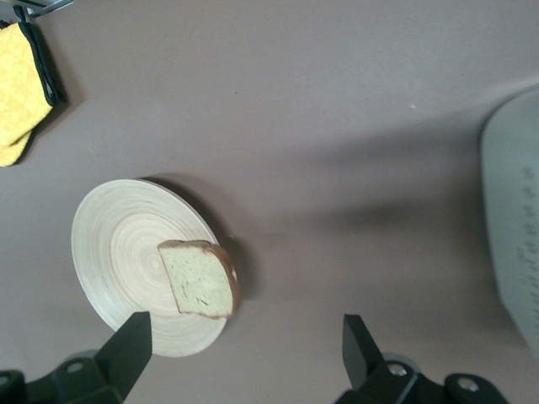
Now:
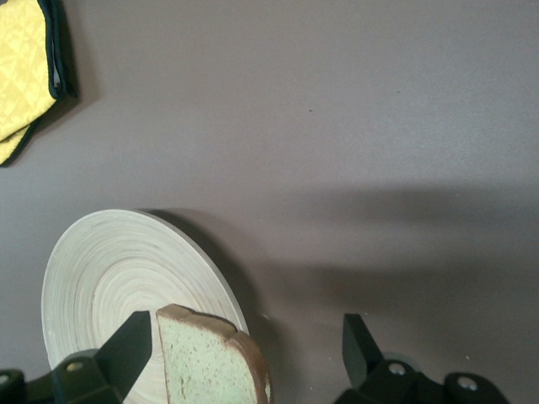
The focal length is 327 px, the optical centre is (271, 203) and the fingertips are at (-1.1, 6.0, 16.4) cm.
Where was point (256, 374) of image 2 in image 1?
[225, 265]
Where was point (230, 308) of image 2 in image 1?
[205, 232]
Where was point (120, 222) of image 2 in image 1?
[120, 189]
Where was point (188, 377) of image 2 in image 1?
[186, 282]
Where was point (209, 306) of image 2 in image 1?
[192, 235]
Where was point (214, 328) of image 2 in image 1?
[196, 245]
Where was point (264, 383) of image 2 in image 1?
[231, 269]
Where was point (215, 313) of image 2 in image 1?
[196, 238]
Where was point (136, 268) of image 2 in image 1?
[138, 220]
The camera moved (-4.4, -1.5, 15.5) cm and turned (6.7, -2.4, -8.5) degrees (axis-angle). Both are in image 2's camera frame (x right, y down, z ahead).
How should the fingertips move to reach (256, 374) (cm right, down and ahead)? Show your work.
Same point in image 1: (225, 265)
Lens distortion: small
Without the rotation = (225, 265) rotated by (-6.7, 2.4, 8.5) degrees = (226, 298)
Parallax in y = 298 - 374 = -76 px
Pixels from centre = 298 - 203 = 95 px
Depth = (focal length * move down - pixels from centre * move ahead) / parallax = (327 * (-1.5) - 95 * 15.5) / (-76) = (-490.5 - 1472.5) / (-76) = -1963 / (-76) = 25.8 cm
Right of the camera: about -1.2 cm
Down from the camera: about 13.7 cm
Offset = (right, down, depth) - fingertips = (-1.2, 13.7, 25.8) - (-1.1, 6.0, 16.4) = (-0.1, 7.7, 9.4) cm
Between the fingers? no
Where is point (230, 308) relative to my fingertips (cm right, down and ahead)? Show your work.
Same point in image 1: (205, 232)
Lens distortion: small
Without the rotation = (205, 232) rotated by (-6.7, 2.4, 8.5) degrees = (212, 261)
Parallax in y = 261 - 308 = -47 px
Pixels from centre = 261 - 203 = 58 px
Depth = (focal length * move down - pixels from centre * move ahead) / parallax = (327 * (-1.5) - 58 * 15.5) / (-47) = (-490.5 - 899) / (-47) = -1389.5 / (-47) = 29.6 cm
Right of the camera = (x - centre x) * depth / focal length = (230 - 271) * 29.6 / 327 = -3.7 cm
Down from the camera = (y - centre y) * depth / focal length = (308 - 203) * 29.6 / 327 = 9.5 cm
Offset = (right, down, depth) - fingertips = (-3.7, 9.5, 29.6) - (-1.1, 6.0, 16.4) = (-2.6, 3.5, 13.2) cm
Between the fingers? no
